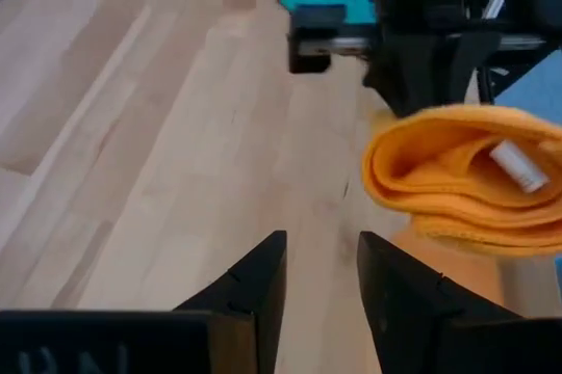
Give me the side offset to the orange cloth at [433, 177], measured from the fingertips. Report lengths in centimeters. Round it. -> Right by 5 centimeters.
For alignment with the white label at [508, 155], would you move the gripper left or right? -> Right.
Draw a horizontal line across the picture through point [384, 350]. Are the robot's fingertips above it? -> Yes.
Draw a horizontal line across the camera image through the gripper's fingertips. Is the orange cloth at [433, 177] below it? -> No.
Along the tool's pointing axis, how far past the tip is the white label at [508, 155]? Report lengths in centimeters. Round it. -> 2 centimeters.
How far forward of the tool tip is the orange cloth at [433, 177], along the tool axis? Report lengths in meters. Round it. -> 0.03 meters.
